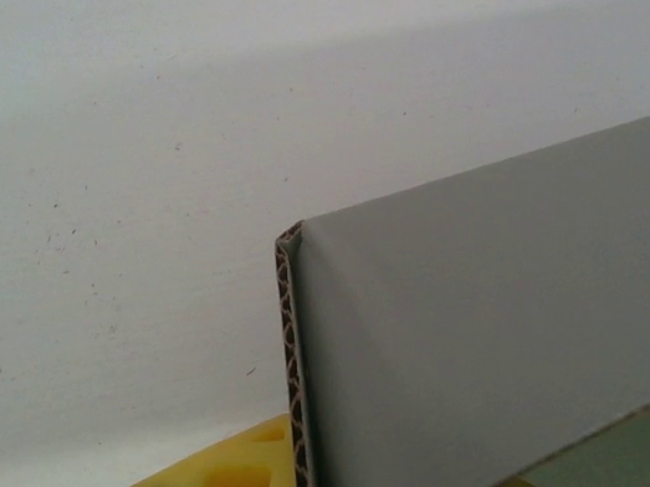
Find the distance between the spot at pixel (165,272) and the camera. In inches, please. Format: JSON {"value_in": 5.6}
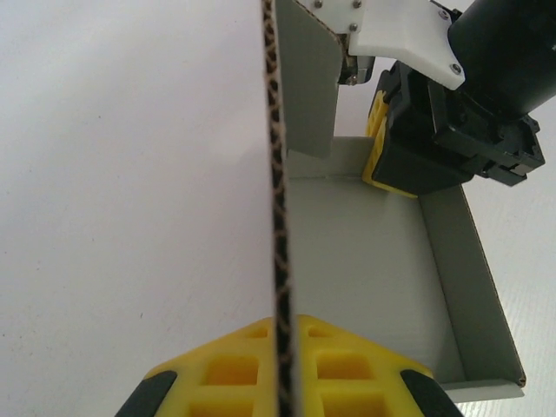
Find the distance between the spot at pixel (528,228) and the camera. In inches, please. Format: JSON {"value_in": 9.7}
